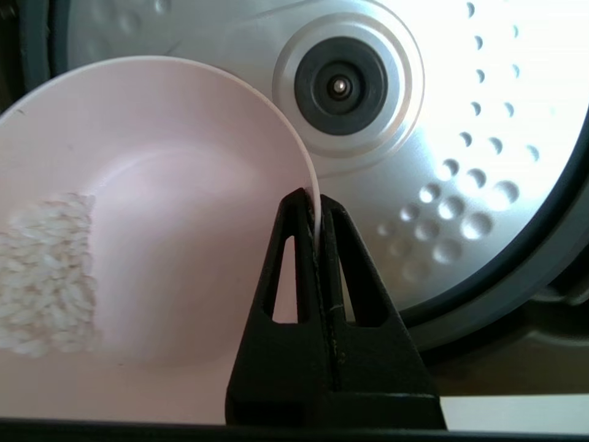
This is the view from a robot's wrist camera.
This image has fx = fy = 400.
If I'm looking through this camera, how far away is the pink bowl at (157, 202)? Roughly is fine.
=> 18 centimetres
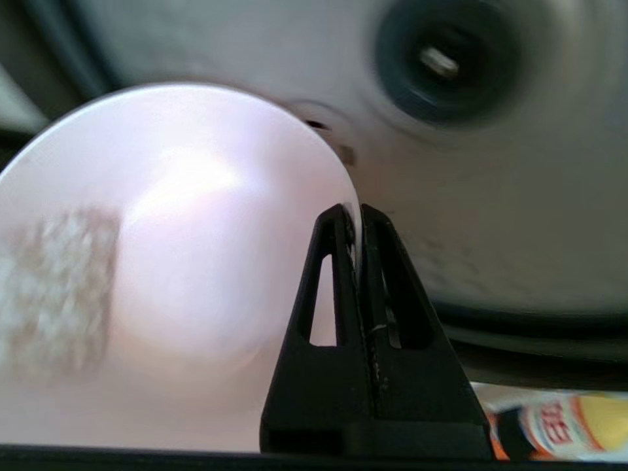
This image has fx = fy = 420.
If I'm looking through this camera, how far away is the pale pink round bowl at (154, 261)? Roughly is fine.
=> 19 centimetres
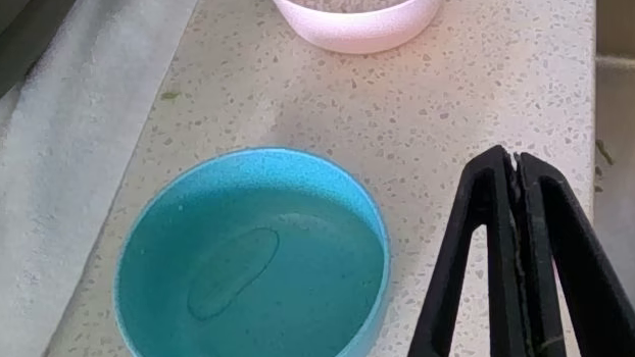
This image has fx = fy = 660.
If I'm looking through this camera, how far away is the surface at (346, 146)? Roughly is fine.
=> 38 centimetres
